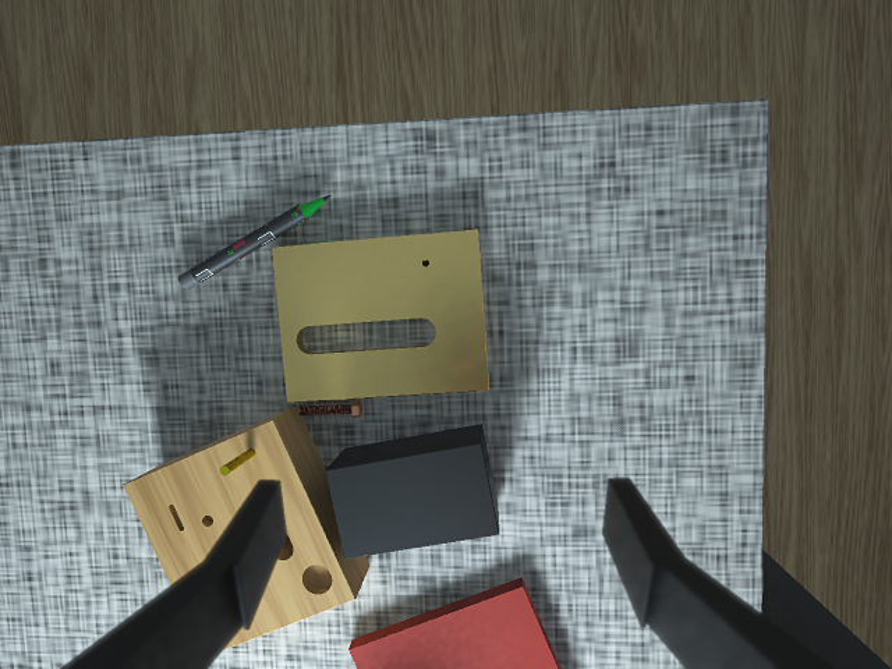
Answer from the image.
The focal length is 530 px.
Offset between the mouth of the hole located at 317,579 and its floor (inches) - 0.3 inches
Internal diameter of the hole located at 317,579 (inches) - 0.9 inches
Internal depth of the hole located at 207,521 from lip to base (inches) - 0.4 inches
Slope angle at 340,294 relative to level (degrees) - 0°
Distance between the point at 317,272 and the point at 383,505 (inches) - 7.1 inches
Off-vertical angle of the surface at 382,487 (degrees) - 90°
